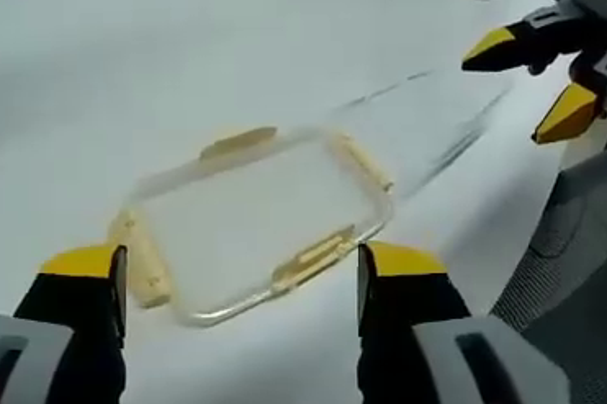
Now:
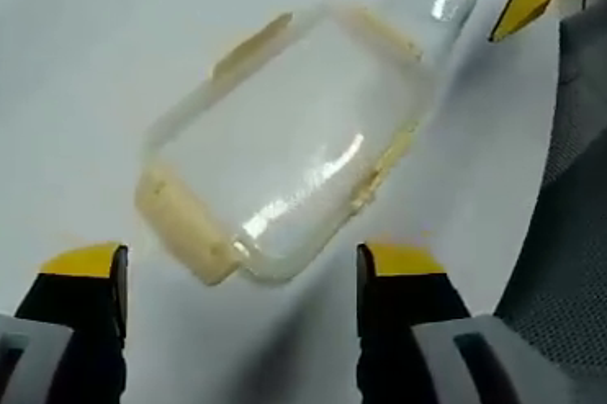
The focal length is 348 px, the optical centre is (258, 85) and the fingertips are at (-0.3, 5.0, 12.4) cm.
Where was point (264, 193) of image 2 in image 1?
[208, 255]
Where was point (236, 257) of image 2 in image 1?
[168, 292]
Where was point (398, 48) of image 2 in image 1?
[370, 177]
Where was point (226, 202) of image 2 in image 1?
[176, 252]
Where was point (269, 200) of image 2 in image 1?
[210, 260]
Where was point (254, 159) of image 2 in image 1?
[211, 228]
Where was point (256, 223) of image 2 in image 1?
[193, 274]
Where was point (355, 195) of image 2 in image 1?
[279, 278]
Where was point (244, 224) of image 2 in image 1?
[184, 272]
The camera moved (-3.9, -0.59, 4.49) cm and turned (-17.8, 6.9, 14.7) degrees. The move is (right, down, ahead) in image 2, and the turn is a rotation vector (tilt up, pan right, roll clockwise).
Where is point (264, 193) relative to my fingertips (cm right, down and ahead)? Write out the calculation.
Match in image 1: (208, 255)
Lens distortion: large, but it has little effect on this depth
Without the rotation = (208, 255) rotated by (17.8, -6.9, -14.7) degrees = (200, 149)
Disparity in x = 200 - 264 = -64 px
Pixels from centre = 200 - 258 = -58 px
Depth = (focal length × move right - pixels from centre × move ahead) / disparity = (348 × (-3.9) - (-58) × 4.49) / (-64) = (-1357.2 - (-260.42)) / (-64) = -1096.78 / (-64) = 17.1 cm
Right of the camera ≈ 0.3 cm
Down from the camera ≈ 5.5 cm
From the fingertips = (right, down, depth) - fingertips = (0.3, 5.5, 17.1) - (-0.3, 5.0, 12.4) = (0.6, 0.5, 4.7) cm
Between the fingers? no
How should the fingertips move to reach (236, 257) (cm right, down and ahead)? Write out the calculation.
Match in image 1: (168, 292)
Lens distortion: too large to triangulate
Depth by eye ≈ 15.3 cm
Right of the camera ≈ -1.1 cm
Down from the camera ≈ 8.3 cm
From the fingertips = (right, down, depth) - fingertips = (-1.1, 8.3, 15.3) - (-0.3, 5.0, 12.4) = (-0.8, 3.3, 2.9) cm
Between the fingers? no
